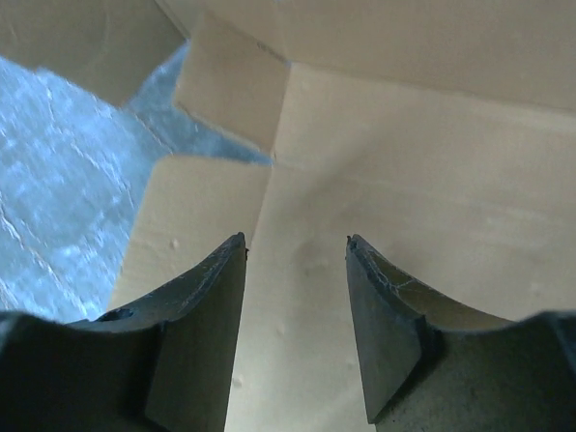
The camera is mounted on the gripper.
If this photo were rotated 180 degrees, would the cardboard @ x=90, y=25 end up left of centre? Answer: no
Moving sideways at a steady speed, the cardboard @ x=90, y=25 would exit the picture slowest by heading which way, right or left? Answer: right
